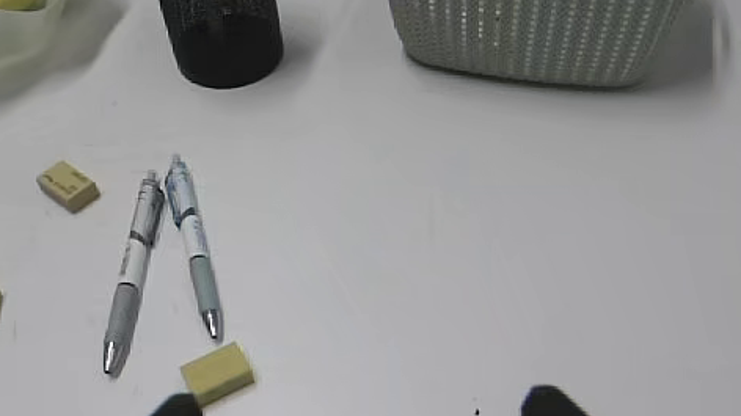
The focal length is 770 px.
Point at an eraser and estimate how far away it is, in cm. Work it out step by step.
Position in the image: (220, 374)
Endpoints: (189, 388), (247, 361)
Apparent size = sqrt((247 - 189)**2 + (388 - 361)**2) = 64 px
True size ~ 2.9 cm
Depth = focal length * true size / apparent size = 770 * 2.9 / 64 = 34.9 cm
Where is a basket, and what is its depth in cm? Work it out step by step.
Position in the image: (534, 13)
Endpoints: (393, 14), (678, 14)
Apparent size = 678 - 393 = 285 px
True size ~ 16.8 cm
Depth = focal length * true size / apparent size = 770 * 16.8 / 285 = 45.4 cm
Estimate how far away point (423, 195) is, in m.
0.442
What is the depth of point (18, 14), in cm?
48.6
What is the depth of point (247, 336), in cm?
38.7
